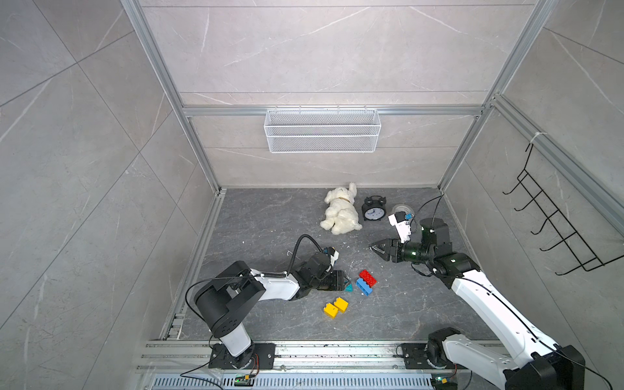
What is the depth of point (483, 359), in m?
0.523
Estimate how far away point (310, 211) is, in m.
1.134
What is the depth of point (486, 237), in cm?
98.0
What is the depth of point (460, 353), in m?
0.587
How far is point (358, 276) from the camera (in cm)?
92.0
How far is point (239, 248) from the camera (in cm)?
101.3
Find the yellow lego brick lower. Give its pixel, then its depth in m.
(331, 310), 0.818 m
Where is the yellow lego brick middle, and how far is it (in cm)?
(342, 305), 83.1 cm
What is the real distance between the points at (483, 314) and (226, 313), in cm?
51.6
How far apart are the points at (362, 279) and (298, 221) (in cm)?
38.5
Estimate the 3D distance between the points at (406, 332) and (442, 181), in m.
0.791
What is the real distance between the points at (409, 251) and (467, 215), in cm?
62.5
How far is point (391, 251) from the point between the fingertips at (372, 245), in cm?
8.8
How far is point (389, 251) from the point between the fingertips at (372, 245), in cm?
9.2
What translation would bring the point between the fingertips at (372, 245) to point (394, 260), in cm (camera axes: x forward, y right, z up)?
-9.9, 3.8, -2.7
